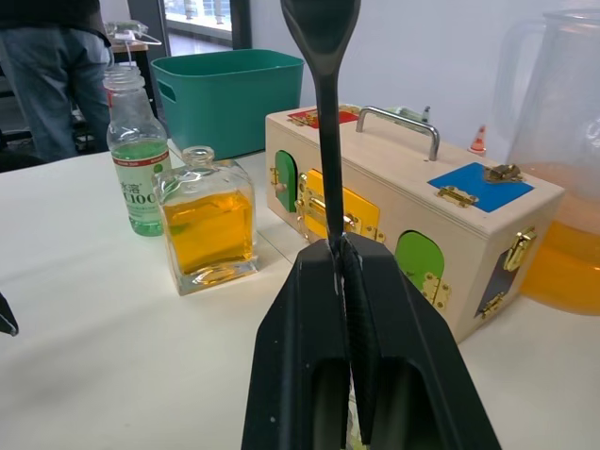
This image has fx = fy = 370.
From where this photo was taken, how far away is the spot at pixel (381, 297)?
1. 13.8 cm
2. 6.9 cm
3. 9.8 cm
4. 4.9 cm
2
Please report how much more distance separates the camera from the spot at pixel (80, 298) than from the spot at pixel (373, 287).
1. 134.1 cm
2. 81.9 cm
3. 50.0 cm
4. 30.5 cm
4
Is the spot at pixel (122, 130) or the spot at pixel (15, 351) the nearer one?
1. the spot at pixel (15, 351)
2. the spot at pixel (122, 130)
1
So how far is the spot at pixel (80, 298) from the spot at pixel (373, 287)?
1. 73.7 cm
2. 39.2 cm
2
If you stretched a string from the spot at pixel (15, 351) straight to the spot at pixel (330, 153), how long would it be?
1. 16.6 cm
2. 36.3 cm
2
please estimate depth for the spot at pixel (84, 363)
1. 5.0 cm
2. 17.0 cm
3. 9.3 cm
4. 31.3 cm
4
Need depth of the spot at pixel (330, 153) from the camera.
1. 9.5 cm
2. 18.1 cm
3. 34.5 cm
1
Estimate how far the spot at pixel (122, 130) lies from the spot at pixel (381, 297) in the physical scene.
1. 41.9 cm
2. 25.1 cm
1
